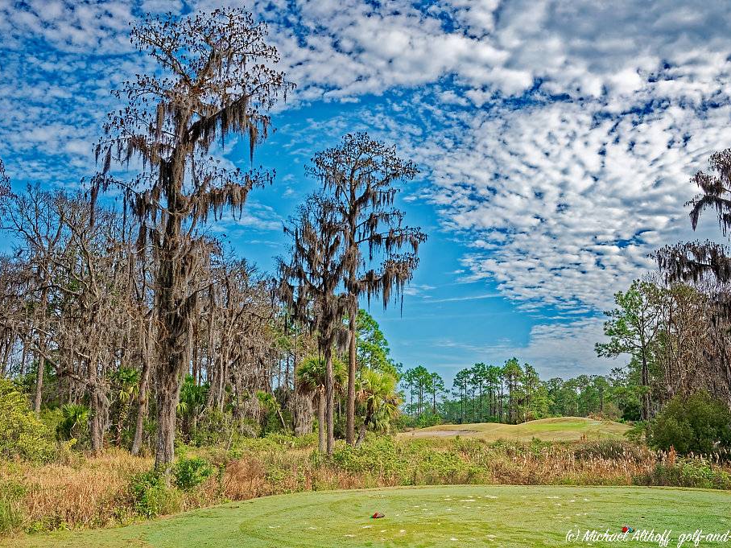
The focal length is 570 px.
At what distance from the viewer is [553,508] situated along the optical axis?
8.80m

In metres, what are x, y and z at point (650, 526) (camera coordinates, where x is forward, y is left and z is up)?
(7.17, -3.64, -3.22)

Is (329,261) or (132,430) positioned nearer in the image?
(329,261)

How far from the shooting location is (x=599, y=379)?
7624 cm

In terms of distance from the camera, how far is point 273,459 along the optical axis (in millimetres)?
15557

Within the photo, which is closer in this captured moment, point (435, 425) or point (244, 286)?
point (244, 286)

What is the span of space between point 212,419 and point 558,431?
20781 mm

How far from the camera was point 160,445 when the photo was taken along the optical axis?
12.2 metres

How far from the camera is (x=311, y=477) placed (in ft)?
44.5

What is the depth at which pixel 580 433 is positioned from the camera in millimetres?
31810

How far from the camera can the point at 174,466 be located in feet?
37.0

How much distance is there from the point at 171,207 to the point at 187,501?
6173 mm

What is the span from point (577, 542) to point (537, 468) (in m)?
8.32

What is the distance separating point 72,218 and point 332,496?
16744 millimetres

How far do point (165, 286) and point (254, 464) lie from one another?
4738mm

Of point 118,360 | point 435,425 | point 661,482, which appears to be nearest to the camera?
point 661,482

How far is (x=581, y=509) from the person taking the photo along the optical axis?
28.4 feet

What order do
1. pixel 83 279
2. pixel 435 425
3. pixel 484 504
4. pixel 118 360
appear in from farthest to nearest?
pixel 435 425
pixel 118 360
pixel 83 279
pixel 484 504

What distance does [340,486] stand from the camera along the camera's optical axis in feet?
43.9

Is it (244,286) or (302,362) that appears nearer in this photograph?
(302,362)

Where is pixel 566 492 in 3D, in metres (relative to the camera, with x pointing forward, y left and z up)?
(11.14, -3.96, -4.30)

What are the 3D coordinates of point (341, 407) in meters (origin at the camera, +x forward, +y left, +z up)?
(36.40, 1.51, -8.52)

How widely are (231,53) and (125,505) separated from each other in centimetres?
978
